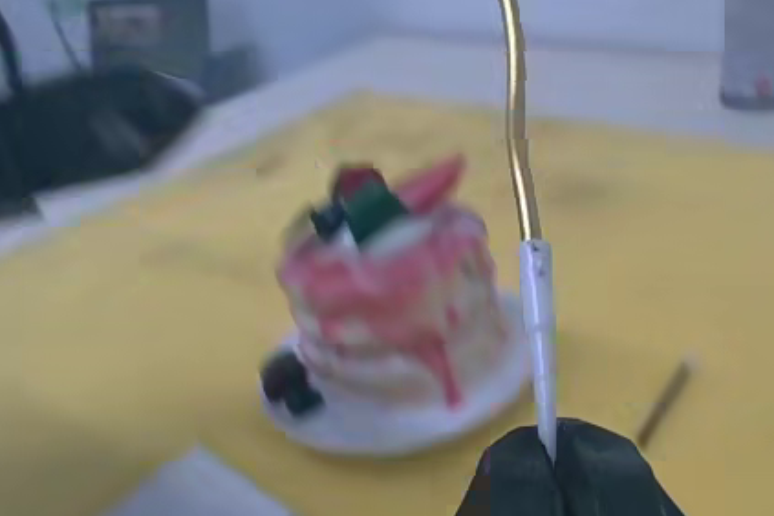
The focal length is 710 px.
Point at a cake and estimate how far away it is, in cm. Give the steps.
Location: (387, 271)
Edge pixels: (360, 166), (419, 404)
Size in pixels = sqrt((419 - 360)^2 + (404 - 166)^2) = 245 px
Physical size: about 9.0 cm
Distance from the camera = focal length * physical size / size in pixels = 710 * 9.0 / 245 = 26.1 cm
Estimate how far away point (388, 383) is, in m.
0.27
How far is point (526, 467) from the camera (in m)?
0.08
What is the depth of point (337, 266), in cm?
24.8
